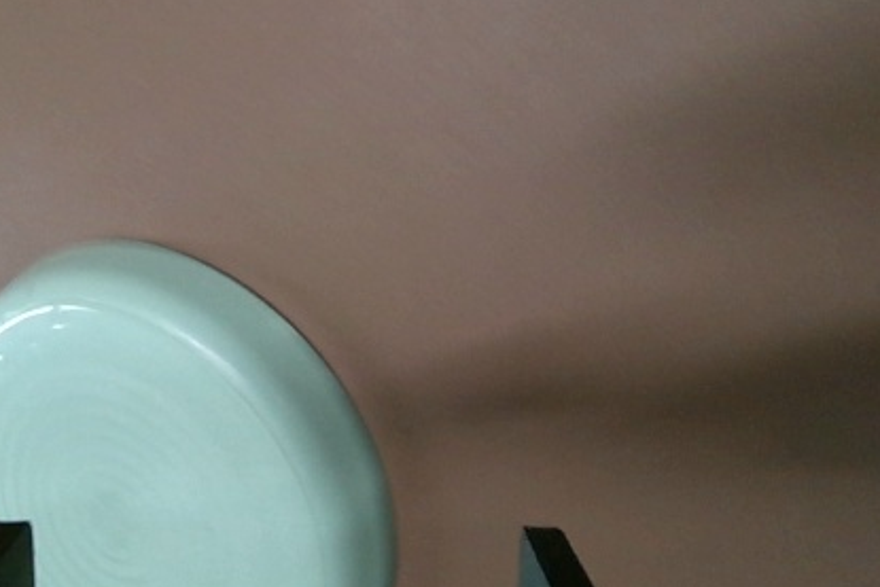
For alignment with the green plate seen at [138, 410], the direction of travel is left.
Measured along the approach axis, the fingertips are short of the green plate seen at [138, 410] by 0.10 meters.
